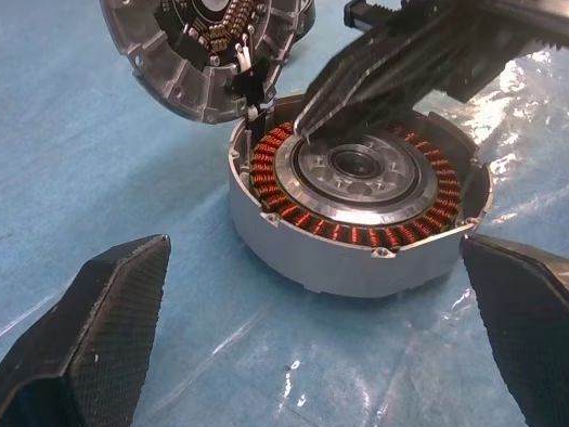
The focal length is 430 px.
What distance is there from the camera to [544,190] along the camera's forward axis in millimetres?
204

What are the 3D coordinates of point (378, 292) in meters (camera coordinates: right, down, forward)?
(0.030, 0.025, 0.138)

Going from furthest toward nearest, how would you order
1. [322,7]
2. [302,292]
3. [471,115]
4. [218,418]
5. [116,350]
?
[322,7] > [471,115] > [302,292] > [218,418] > [116,350]

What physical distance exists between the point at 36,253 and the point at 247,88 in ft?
0.327

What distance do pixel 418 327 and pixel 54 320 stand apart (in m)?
0.116

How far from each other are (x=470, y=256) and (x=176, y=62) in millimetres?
105

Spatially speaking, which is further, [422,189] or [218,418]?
[422,189]

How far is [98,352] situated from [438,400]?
4.05 inches

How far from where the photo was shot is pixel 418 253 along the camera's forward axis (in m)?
0.129

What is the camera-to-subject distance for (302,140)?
16.3 cm

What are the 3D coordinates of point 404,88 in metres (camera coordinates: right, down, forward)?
(0.044, -0.046, 0.157)

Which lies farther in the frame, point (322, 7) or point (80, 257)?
point (322, 7)

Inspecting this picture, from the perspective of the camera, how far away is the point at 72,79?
24.1 cm

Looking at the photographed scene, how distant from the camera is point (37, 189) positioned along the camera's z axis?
176 mm

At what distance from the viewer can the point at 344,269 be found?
13.0 cm

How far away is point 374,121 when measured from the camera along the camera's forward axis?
165mm

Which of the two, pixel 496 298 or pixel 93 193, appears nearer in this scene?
pixel 496 298

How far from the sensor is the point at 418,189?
0.152 meters

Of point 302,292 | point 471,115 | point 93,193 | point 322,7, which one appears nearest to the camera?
point 302,292

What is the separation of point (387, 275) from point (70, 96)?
195 millimetres

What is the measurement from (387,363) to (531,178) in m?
0.131

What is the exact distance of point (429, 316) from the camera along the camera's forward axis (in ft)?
0.489

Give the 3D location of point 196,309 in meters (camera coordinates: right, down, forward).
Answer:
(-0.029, 0.032, 0.143)
